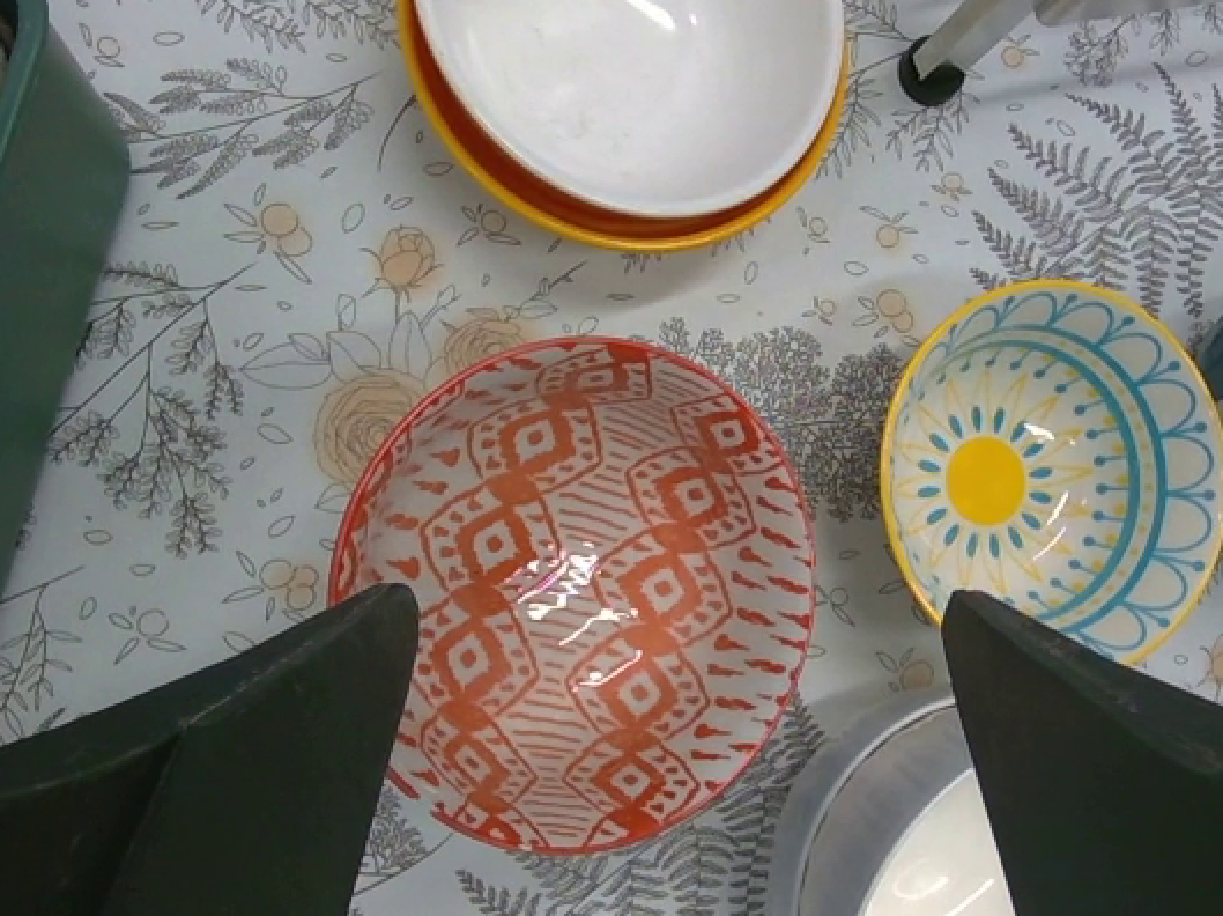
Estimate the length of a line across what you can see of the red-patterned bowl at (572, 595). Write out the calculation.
Physical size ≈ 11.7 cm
Edges: (504, 352), (661, 831)
Size in pixels = √((661 − 504)² + (831 − 352)²) = 504 px
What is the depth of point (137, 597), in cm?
26.2
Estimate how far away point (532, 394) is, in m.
0.218
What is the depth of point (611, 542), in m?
0.253
